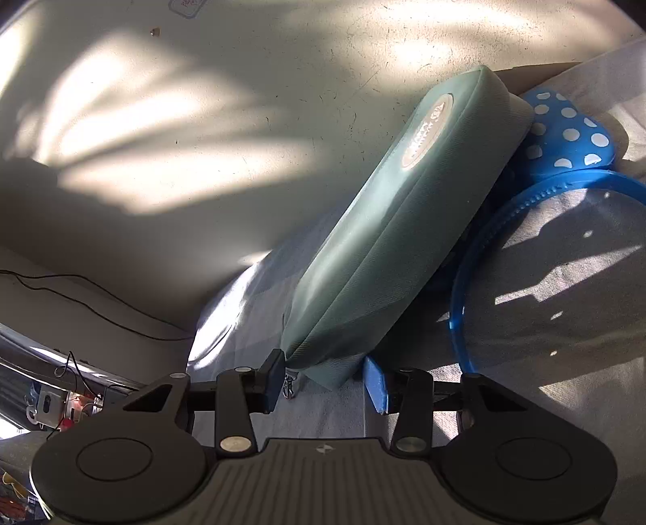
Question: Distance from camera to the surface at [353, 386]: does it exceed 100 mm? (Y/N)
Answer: Y

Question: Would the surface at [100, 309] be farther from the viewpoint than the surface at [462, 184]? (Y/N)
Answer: Y

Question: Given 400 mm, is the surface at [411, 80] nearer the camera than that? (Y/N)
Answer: Y

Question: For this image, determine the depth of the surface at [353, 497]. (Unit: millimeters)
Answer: 42

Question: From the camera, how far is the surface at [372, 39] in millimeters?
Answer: 148

